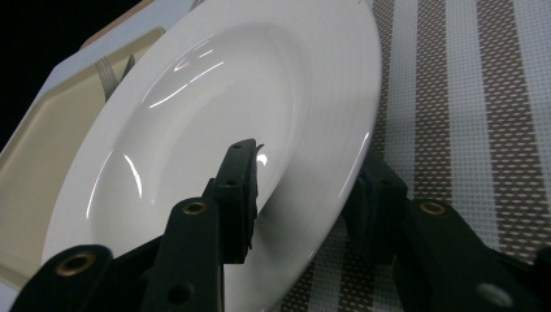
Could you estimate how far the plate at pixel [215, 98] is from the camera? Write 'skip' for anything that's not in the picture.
I'd say 18.9 centimetres.

